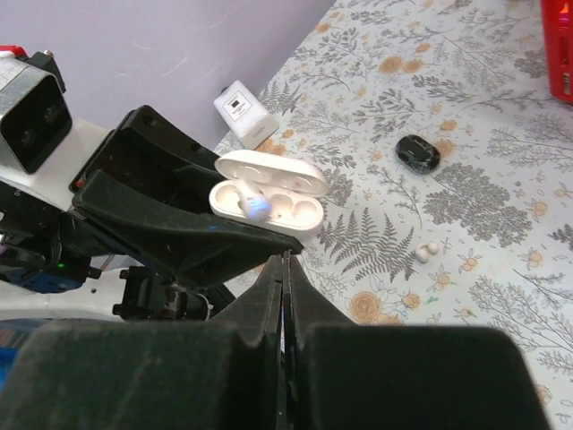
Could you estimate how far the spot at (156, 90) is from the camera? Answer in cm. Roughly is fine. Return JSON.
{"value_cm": 67}

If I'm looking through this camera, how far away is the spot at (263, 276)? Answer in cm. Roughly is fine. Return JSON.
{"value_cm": 12}

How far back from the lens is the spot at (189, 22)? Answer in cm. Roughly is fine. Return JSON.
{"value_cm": 64}

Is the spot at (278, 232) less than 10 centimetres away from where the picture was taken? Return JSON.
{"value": false}

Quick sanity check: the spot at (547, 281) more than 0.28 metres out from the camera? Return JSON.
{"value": true}

